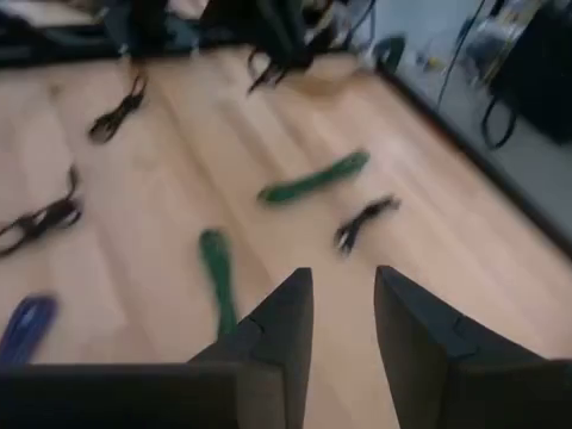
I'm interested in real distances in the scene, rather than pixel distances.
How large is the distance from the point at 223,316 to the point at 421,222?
28.2 centimetres

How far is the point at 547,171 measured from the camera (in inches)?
81.32

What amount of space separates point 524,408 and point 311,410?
330 millimetres

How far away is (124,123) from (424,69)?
252.1 centimetres

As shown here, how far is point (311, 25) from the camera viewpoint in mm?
381

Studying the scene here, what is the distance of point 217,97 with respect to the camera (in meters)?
0.59

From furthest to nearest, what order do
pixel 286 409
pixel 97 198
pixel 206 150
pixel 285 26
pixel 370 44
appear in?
1. pixel 370 44
2. pixel 206 150
3. pixel 97 198
4. pixel 285 26
5. pixel 286 409

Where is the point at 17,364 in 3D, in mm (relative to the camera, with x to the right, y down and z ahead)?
(-214, 120, 320)

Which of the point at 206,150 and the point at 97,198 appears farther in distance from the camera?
the point at 206,150

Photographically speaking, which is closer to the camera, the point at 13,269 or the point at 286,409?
the point at 286,409

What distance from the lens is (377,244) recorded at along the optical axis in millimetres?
463

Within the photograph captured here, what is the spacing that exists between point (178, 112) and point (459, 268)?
428 mm

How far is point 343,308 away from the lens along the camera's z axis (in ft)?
1.33

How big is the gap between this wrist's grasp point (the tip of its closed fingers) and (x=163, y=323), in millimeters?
300

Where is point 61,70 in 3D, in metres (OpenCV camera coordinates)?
(-0.316, -0.203, 0.564)

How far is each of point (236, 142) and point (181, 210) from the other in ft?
0.45

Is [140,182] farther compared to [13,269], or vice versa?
[140,182]

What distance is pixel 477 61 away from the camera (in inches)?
109.85

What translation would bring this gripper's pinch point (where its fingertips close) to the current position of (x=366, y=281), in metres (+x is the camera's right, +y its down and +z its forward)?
(0.073, 0.056, 0.321)

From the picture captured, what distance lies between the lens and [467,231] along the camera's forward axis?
1.647 feet

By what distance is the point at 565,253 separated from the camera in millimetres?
507

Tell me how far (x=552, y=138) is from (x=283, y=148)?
8.066 ft

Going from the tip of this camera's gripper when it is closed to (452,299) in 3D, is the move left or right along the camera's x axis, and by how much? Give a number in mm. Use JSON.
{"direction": "right", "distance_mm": 173}

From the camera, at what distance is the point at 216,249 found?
41.3 cm

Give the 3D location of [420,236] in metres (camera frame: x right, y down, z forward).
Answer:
(0.171, 0.028, 0.482)

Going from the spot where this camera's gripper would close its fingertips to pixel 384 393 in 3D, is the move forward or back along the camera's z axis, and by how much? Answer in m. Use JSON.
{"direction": "forward", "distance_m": 0.247}

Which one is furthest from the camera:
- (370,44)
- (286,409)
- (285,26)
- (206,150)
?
(370,44)
